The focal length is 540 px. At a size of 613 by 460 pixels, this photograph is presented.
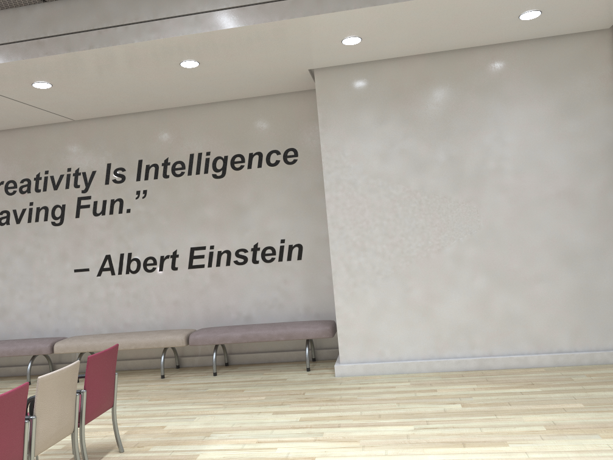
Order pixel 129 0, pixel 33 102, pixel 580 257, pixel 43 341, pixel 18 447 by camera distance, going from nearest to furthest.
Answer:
pixel 18 447, pixel 129 0, pixel 580 257, pixel 33 102, pixel 43 341

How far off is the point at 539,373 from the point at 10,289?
7.02 m

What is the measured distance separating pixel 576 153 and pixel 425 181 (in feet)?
5.24

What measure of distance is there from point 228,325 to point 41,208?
10.4ft

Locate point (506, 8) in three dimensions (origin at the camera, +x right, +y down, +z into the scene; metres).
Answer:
(1.79, -1.99, 4.86)

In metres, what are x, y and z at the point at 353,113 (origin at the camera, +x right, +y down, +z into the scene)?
(0.53, -1.32, 6.12)

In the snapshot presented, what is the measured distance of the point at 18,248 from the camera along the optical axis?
304 inches

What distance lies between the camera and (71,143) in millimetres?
7576

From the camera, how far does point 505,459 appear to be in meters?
3.66

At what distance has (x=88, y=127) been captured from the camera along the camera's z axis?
297 inches

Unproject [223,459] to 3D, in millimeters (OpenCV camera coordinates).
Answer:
(-629, 1732, 4067)

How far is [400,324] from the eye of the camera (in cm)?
605

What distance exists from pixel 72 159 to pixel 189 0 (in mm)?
3707

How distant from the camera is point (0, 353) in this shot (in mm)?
7118

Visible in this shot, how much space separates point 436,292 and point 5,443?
433 cm

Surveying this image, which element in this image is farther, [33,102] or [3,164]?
[3,164]

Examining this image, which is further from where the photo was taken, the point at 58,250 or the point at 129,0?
the point at 58,250

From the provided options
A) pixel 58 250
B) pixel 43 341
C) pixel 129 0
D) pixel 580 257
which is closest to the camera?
pixel 129 0

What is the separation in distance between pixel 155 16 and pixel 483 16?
9.84 ft

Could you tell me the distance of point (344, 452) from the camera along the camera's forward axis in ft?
13.1

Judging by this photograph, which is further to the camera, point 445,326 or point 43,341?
point 43,341

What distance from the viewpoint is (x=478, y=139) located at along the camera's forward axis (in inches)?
233

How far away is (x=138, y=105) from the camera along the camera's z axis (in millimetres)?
7031
